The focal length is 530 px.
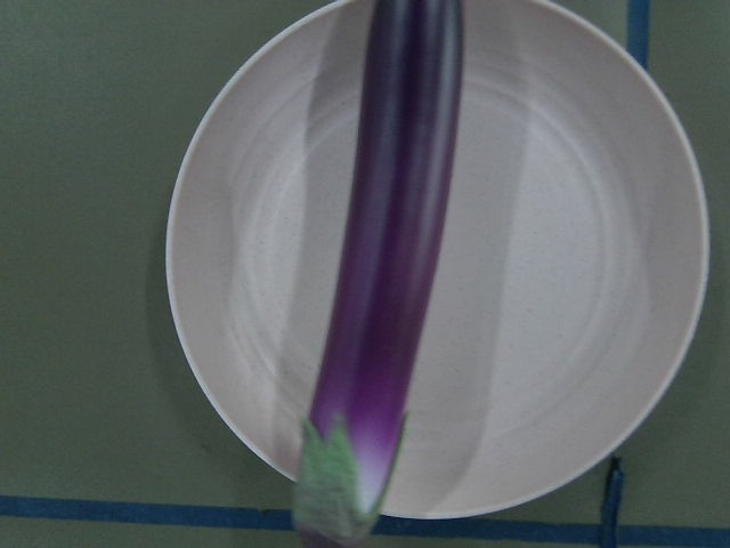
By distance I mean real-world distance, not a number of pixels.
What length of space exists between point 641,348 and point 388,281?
0.11 metres

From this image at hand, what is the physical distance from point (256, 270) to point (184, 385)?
0.218 feet

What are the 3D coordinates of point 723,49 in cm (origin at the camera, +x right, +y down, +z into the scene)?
(16.0, -10.1, 23.5)

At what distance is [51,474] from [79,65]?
7.80 inches

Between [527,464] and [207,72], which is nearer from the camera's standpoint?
[527,464]

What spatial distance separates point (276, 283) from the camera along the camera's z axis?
0.24 m

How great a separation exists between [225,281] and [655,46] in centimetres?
21.8

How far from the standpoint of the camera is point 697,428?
23.3 centimetres

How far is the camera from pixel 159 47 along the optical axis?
0.25 metres

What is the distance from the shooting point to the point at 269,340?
237mm

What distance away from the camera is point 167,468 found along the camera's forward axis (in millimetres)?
251

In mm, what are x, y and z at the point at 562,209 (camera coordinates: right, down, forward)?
(87, -29, 234)

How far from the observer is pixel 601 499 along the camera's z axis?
236 millimetres

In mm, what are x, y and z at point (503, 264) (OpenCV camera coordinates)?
(61, -5, 234)

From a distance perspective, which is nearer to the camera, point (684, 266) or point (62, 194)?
point (684, 266)

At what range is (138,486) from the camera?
0.25m

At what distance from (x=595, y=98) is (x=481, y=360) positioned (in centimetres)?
12.2

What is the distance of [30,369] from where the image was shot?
0.26 metres

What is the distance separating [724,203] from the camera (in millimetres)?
232

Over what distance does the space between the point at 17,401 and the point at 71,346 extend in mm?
39

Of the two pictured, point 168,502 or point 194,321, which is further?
point 168,502
